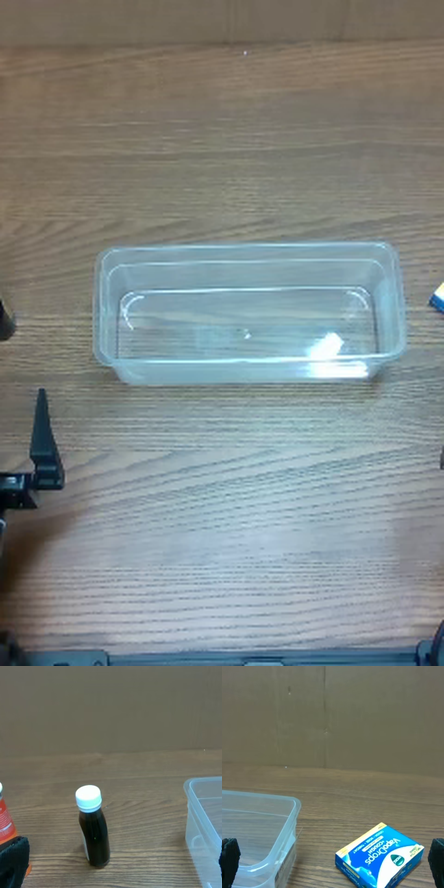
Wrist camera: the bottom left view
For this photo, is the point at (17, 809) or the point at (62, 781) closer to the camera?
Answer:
point at (17, 809)
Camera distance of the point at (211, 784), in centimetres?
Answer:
27.0
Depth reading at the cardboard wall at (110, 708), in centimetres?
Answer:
55.0
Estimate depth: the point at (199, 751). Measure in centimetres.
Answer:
58.3
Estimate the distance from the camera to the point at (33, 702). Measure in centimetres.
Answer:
55.1
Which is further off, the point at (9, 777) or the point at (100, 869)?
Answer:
point at (9, 777)
